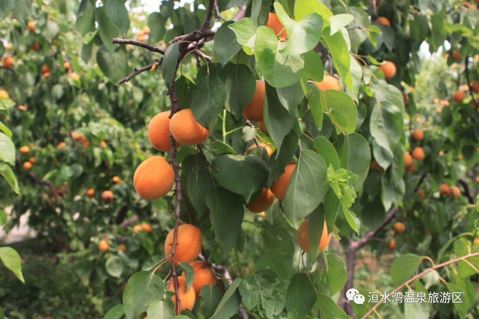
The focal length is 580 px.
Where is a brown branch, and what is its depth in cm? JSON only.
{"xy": [138, 44], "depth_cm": 71.0}
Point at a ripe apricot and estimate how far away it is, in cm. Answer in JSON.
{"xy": [153, 178], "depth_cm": 70.8}
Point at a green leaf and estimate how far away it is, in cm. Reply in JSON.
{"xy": [305, 186], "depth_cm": 63.1}
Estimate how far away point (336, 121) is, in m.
0.727
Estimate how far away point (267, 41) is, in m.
0.543
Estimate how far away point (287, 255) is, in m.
0.752
